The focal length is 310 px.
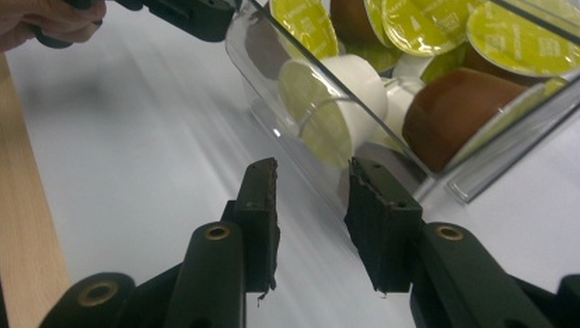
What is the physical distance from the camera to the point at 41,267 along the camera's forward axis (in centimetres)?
18.0

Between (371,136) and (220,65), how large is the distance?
0.195m

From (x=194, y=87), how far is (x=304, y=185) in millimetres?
130

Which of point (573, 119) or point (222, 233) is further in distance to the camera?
point (573, 119)

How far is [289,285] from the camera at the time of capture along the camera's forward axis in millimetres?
168

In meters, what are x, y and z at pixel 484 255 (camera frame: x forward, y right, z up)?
(0.062, 0.039, -0.019)

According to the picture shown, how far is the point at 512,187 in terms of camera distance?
0.194 metres

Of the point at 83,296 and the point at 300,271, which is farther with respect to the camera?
the point at 300,271

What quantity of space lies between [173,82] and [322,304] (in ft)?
0.688

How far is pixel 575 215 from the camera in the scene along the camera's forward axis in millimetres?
183

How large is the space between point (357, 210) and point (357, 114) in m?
0.042

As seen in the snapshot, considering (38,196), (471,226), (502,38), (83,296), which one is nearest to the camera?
(83,296)

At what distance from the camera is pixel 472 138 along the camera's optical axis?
0.375 ft

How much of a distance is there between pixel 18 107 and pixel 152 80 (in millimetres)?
110

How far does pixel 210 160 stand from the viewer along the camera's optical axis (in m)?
0.213

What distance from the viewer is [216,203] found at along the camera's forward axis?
0.196 m

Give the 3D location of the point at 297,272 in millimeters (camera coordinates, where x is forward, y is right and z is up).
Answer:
(172, 4, -61)

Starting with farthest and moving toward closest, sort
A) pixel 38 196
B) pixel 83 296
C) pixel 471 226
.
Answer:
pixel 38 196
pixel 471 226
pixel 83 296

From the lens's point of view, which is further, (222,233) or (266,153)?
(266,153)

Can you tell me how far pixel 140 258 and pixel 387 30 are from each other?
0.636 ft

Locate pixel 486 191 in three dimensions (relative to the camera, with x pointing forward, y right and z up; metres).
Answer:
(0.193, 0.125, -0.017)

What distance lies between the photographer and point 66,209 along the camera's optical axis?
198 millimetres

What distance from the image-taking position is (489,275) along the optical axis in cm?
5.6
